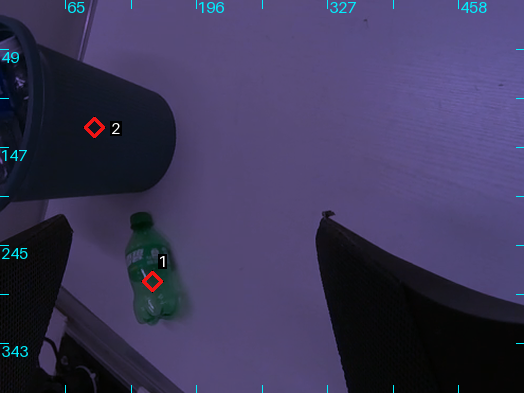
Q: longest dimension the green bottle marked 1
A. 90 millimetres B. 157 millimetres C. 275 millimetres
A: B
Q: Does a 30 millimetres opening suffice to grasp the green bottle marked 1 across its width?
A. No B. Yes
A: A
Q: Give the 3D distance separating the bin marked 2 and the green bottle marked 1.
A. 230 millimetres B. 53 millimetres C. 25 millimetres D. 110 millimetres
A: A
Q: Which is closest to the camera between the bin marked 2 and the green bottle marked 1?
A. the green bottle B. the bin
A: B
